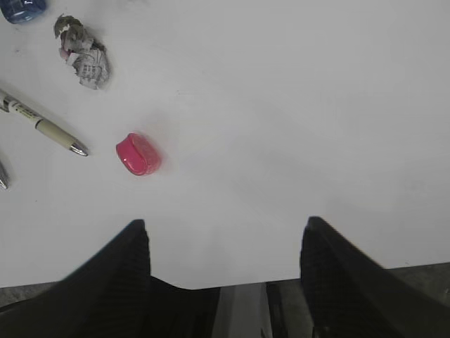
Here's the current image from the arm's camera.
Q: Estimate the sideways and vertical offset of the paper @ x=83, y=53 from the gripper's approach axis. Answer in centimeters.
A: 12.1 centimetres to the left; 2.8 centimetres up.
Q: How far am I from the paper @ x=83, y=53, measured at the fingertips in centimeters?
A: 25.9 centimetres.
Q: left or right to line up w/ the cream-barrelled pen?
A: Left.
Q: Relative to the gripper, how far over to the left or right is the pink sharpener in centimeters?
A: 7.0 centimetres to the left.
